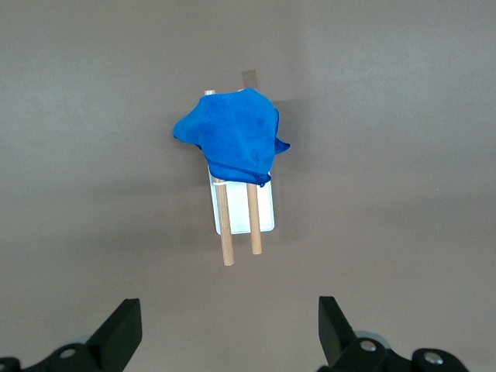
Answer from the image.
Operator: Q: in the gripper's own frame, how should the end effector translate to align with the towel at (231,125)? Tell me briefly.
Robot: 0.014 m to the left and 0.123 m up.
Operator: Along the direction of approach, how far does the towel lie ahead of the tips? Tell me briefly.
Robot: Still 0.224 m.
